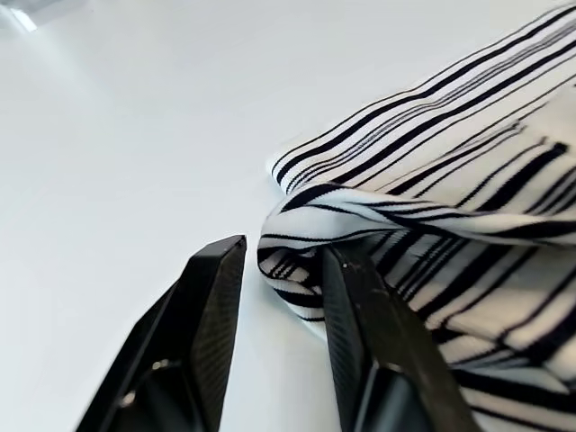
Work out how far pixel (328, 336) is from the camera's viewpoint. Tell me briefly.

About 7.9 centimeters from the camera.

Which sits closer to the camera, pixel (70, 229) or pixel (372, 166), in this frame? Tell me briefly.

Pixel (372, 166), it seems.

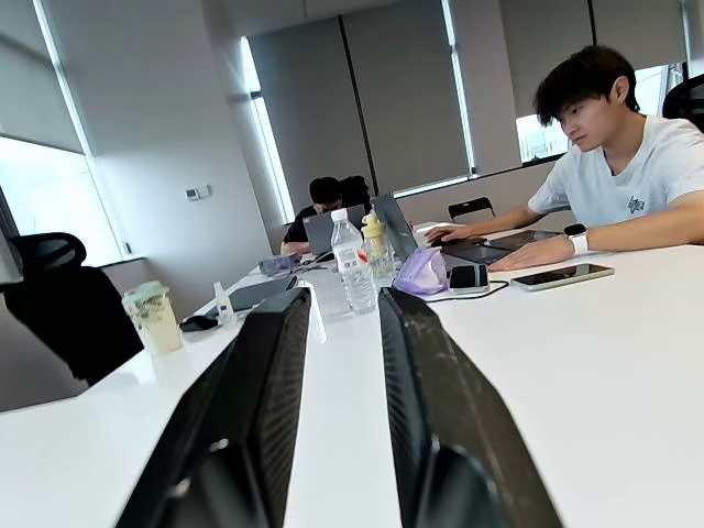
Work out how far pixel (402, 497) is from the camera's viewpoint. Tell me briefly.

About 6.4 centimeters from the camera.

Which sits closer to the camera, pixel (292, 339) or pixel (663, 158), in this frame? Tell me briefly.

Pixel (292, 339), it seems.

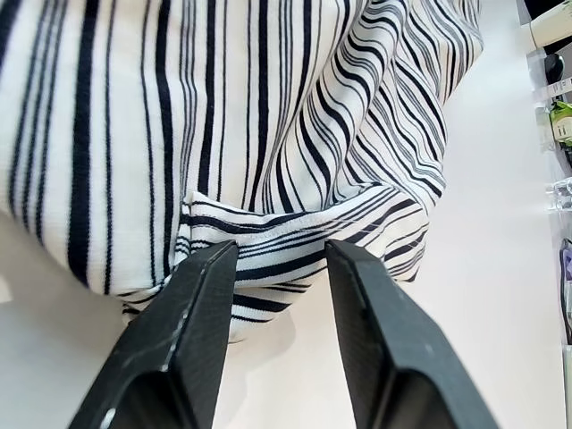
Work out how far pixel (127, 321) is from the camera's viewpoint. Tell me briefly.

About 8.5 centimeters from the camera.

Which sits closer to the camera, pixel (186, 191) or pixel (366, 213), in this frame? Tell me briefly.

Pixel (186, 191), it seems.

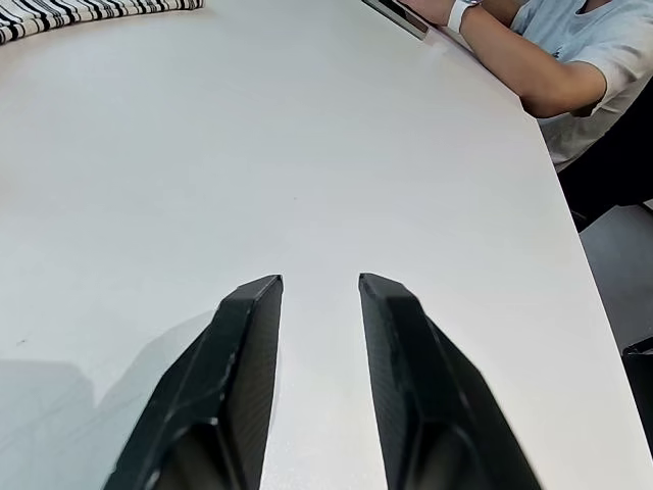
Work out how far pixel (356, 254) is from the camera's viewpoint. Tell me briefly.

About 18.1 centimeters from the camera.

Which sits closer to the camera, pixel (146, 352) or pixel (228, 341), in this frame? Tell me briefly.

Pixel (228, 341), it seems.

